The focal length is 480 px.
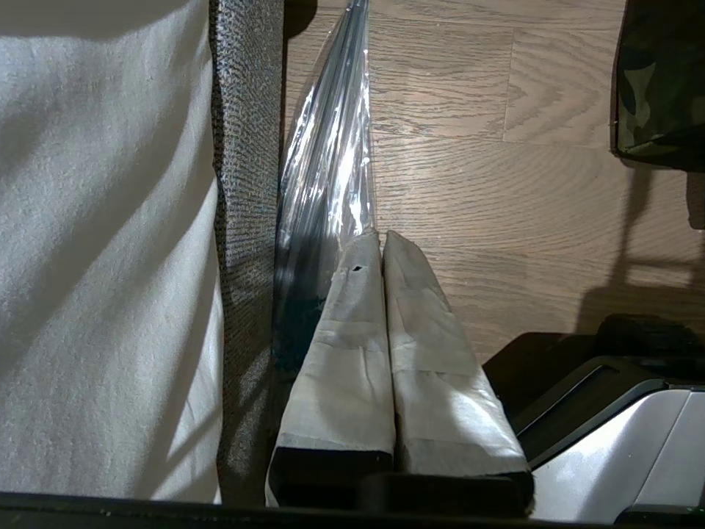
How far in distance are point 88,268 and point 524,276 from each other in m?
0.55

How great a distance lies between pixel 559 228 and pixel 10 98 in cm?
59.7

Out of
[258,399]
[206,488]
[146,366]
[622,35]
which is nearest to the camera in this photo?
[146,366]

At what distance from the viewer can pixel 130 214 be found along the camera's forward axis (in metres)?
0.16

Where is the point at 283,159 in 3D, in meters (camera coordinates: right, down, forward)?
(-0.083, -0.123, 0.562)

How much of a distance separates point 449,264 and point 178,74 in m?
0.46

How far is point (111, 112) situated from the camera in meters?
0.14

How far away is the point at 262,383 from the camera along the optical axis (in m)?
0.39

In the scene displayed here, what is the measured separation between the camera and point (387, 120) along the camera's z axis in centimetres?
57.9

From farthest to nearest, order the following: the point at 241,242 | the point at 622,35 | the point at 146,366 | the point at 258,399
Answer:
the point at 622,35, the point at 258,399, the point at 241,242, the point at 146,366

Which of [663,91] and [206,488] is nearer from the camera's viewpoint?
[206,488]

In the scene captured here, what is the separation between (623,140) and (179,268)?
54.7cm

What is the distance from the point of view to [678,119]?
47.4cm

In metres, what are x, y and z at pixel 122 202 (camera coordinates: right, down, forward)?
(-0.076, -0.020, 0.153)

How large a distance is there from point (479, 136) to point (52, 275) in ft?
1.77

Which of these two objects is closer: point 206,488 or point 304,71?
point 206,488

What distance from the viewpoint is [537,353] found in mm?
619

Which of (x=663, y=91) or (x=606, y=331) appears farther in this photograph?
(x=606, y=331)

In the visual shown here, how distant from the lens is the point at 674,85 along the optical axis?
476mm

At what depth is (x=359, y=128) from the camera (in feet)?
1.84

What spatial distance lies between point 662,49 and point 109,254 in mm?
563

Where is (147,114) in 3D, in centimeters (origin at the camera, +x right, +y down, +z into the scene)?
(-7.2, -5.3, 16.5)

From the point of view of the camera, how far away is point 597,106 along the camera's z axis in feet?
1.90
